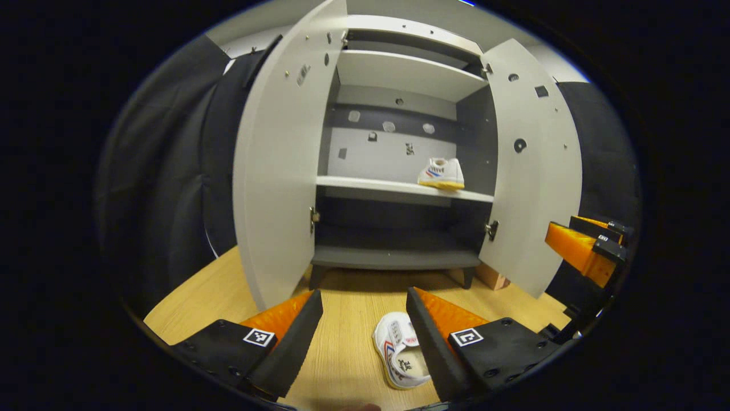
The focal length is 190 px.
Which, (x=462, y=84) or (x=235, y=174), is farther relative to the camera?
(x=462, y=84)

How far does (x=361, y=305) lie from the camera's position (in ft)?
1.374

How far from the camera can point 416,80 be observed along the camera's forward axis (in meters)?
0.506

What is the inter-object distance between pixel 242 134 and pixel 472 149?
673 millimetres

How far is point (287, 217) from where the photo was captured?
26.7cm

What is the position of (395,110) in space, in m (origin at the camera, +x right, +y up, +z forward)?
(0.127, 0.449, 0.633)

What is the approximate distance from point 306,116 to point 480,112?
0.582 meters

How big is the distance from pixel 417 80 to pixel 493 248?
696 millimetres

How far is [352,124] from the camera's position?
25.45 inches

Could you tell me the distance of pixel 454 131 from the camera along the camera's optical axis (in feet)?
2.155

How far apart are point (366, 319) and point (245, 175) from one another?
0.422m

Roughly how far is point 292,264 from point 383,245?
314 millimetres

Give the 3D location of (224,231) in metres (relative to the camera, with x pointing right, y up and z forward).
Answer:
(-0.792, -0.148, 0.808)

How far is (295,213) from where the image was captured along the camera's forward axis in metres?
0.306

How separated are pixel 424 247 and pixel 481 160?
379mm

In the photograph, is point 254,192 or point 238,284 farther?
point 238,284

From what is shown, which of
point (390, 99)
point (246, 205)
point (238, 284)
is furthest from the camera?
point (390, 99)

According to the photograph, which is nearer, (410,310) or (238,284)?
(410,310)

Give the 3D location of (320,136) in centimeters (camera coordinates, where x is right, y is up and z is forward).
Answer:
(-10.4, 19.6, 40.0)

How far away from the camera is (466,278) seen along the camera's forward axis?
480 millimetres

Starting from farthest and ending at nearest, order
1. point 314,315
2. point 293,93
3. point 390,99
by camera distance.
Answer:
point 390,99 → point 293,93 → point 314,315

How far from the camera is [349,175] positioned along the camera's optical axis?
70.9 centimetres

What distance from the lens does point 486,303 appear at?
394 millimetres
